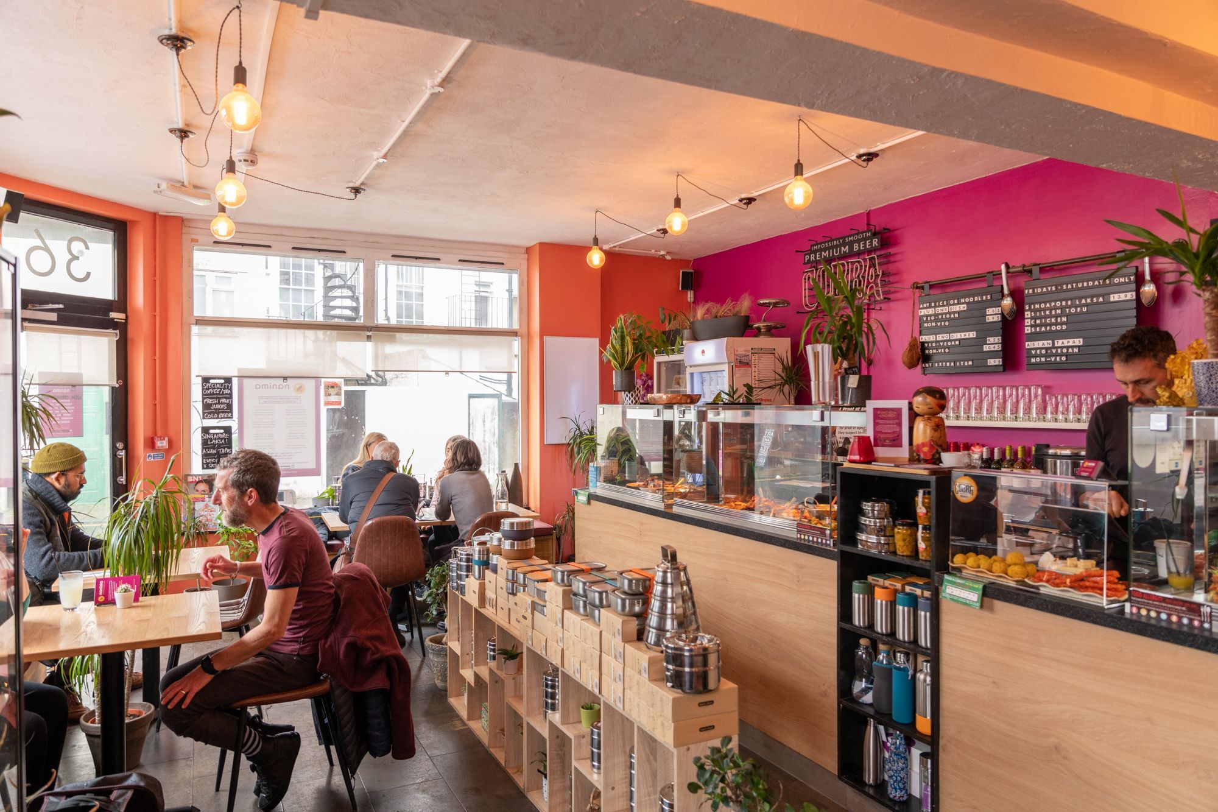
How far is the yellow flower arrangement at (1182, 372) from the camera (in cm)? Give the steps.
Endpoints: (1196, 339), (1183, 406)
Actual span ≈ 20.8 cm
Apparent span = √((1196 - 1183)² + (406 - 339)²) = 68 px
Focal length ≈ 780 px
Depth = focal length · actual span / apparent span = 780 · 20.8 / 68 = 238.6 cm
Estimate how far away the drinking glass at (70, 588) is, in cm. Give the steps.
Endpoints: (70, 571), (70, 610)
Actual span ≈ 15.9 cm
Apparent span = 610 - 571 = 39 px
Depth = focal length · actual span / apparent span = 780 · 15.9 / 39 = 318.0 cm
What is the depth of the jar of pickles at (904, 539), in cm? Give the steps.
Endpoints: (905, 520), (905, 556)
Actual span ≈ 14.0 cm
Apparent span = 556 - 520 = 36 px
Depth = focal length · actual span / apparent span = 780 · 14.0 / 36 = 303.3 cm
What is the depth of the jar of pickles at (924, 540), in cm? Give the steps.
Endpoints: (924, 524), (924, 560)
Actual span ≈ 13.6 cm
Apparent span = 560 - 524 = 36 px
Depth = focal length · actual span / apparent span = 780 · 13.6 / 36 = 294.7 cm
